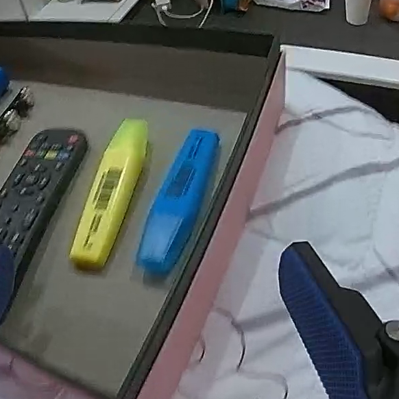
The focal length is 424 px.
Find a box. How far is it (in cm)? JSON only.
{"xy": [200, 238], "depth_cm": 17.2}
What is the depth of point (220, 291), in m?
0.21
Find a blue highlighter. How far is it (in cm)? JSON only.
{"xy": [180, 201], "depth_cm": 23.2}
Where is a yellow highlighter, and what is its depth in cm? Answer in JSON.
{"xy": [111, 194], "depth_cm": 24.6}
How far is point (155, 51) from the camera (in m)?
0.31
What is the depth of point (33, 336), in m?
0.21
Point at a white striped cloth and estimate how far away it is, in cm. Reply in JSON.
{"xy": [344, 218], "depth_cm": 21.7}
